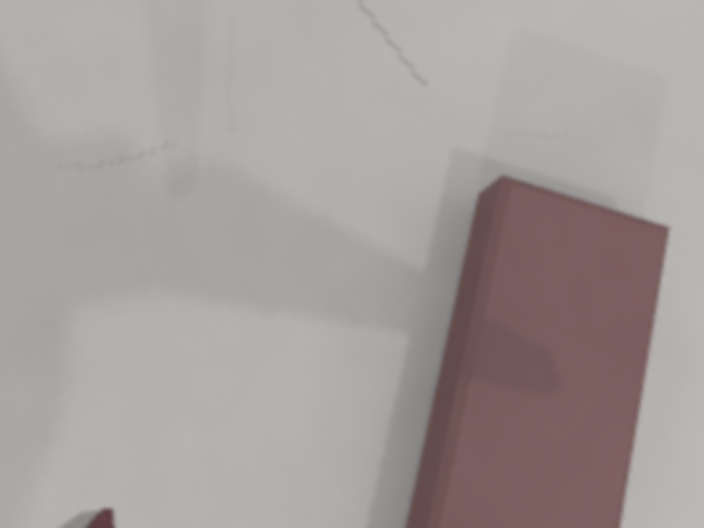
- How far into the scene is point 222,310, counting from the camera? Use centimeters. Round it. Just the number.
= 17
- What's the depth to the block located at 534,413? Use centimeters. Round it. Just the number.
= 16
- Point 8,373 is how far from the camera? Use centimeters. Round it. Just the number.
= 16
